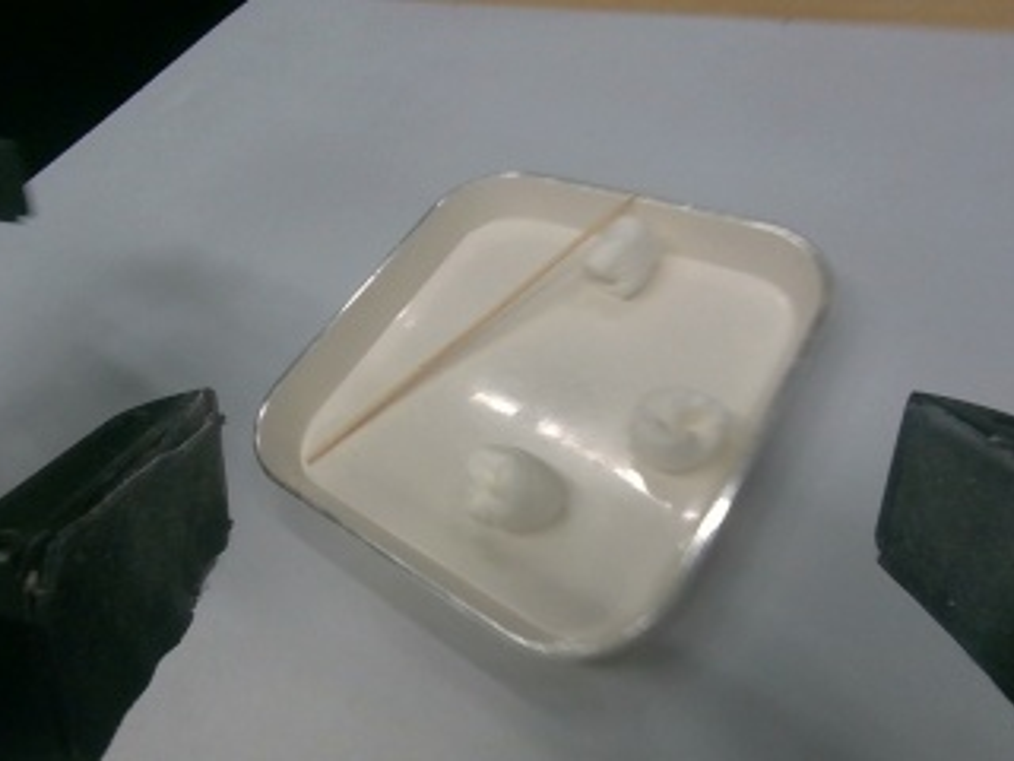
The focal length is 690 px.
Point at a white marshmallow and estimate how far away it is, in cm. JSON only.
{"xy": [518, 486], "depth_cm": 19.3}
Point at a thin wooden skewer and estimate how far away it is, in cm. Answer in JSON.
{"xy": [606, 220], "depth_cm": 25.7}
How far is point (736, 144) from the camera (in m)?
0.274
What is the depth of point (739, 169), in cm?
26.5
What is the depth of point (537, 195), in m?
0.271
